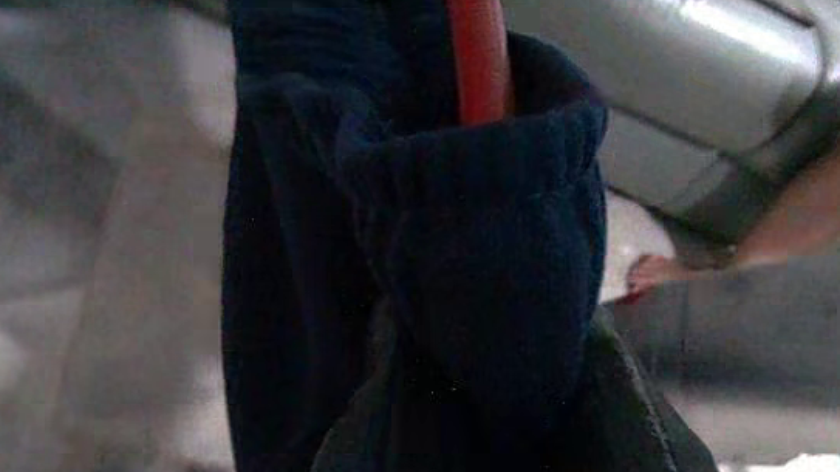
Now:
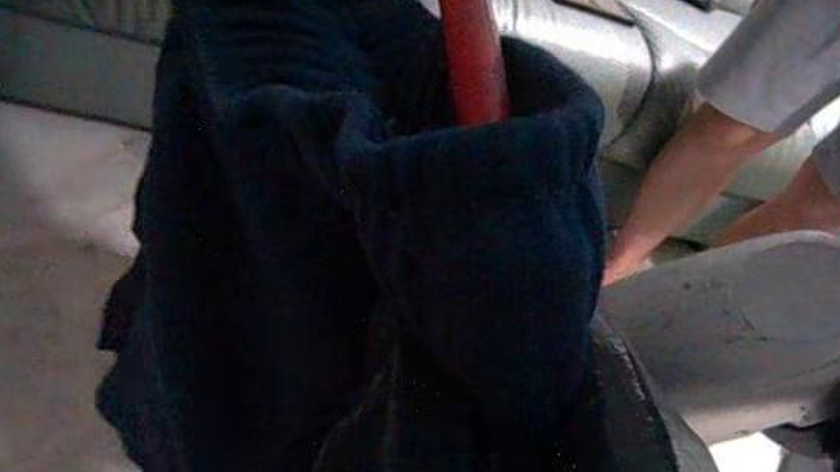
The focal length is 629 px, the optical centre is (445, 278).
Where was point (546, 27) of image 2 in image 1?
[717, 14]
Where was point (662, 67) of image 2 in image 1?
[832, 76]
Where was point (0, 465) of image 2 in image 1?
[117, 333]
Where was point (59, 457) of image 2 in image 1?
[166, 338]
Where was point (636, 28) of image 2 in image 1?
[813, 31]
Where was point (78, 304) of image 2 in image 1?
[206, 204]
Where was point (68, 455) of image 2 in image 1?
[174, 339]
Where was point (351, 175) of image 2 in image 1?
on the gripper
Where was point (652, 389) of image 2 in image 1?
on the gripper
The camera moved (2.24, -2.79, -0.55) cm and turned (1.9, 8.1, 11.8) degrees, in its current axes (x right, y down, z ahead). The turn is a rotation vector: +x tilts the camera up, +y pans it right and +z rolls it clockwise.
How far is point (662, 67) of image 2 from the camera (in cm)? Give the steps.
Match in image 1: (832, 76)
Lens distortion: small
With the camera's turn undone = (832, 76) rotated by (-1.9, -8.1, -11.8) degrees = (673, 51)
Disparity in y = 51 − 67 = -16 px
Pixels from centre = 51 − 278 = -227 px
Depth = (focal length × move down − pixels from centre × move ahead) ÷ disparity = (629 × (-2.79) − (-227) × (-0.55)) ÷ (-16) = (-1754.91 − 124.85) ÷ (-16) = -1879.76 ÷ (-16) = 117.5 cm
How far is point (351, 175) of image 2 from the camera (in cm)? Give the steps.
Match in image 1: it moves with the camera, so can't triangulate
Estimated depth ≈ 6.3 cm
